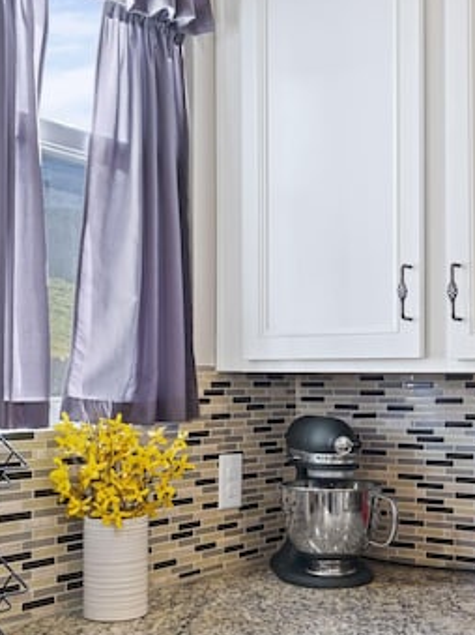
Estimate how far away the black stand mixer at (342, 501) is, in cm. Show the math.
Opposite edges: (334, 416), (334, 589)
True size ~ 37.6 cm
Size in the image = 589 - 416 = 173 px
Focal length ~ 910 px
Depth = focal length * true size / size in the image = 910 * 37.6 / 173 = 197.8 cm
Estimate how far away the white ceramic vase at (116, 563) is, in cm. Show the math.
Opposite edges: (125, 520), (125, 621)
True size ~ 18.6 cm
Size in the image = 621 - 520 = 101 px
Depth = focal length * true size / size in the image = 910 * 18.6 / 101 = 167.6 cm
